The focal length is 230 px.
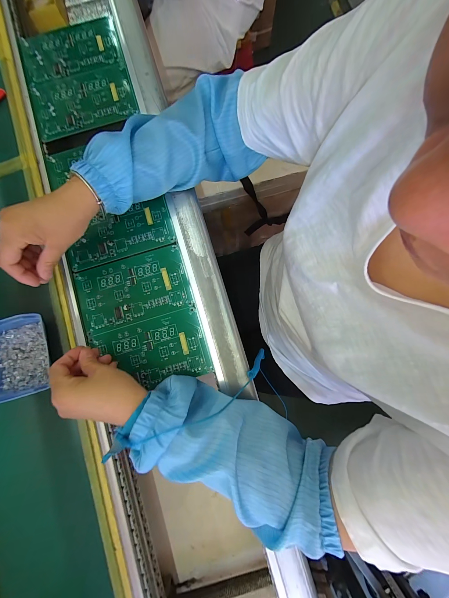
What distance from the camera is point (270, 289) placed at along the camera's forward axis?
47.5cm

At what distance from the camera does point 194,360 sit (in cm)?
34.7

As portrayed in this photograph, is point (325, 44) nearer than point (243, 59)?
Yes

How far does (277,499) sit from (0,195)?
601 mm

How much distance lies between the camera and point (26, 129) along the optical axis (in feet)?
1.335

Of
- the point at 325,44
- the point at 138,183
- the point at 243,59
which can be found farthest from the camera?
the point at 243,59

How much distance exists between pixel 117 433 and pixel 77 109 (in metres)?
0.539

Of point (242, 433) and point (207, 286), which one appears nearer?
point (242, 433)

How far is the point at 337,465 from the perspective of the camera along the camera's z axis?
24.9 centimetres

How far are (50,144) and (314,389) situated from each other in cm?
66.8

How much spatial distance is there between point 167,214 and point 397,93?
0.995 feet

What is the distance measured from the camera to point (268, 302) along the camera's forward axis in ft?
1.579

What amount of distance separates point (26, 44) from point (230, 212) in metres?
0.539

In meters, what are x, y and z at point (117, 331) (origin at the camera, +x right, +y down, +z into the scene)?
(-0.164, 0.049, 0.357)

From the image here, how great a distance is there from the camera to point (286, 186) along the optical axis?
0.649m

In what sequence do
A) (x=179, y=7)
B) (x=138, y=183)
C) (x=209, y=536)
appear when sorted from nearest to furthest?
(x=138, y=183), (x=209, y=536), (x=179, y=7)

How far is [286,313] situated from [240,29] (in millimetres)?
1004

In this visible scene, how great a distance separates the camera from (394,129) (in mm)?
183

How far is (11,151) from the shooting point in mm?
392

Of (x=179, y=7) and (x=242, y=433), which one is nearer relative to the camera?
(x=242, y=433)

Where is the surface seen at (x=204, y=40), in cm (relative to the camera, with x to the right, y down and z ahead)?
(-6.8, -87.7, 78.7)

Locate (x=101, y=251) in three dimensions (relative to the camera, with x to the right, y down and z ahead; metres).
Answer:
(-0.197, -0.077, 0.374)

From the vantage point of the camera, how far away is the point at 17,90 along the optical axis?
0.422 metres
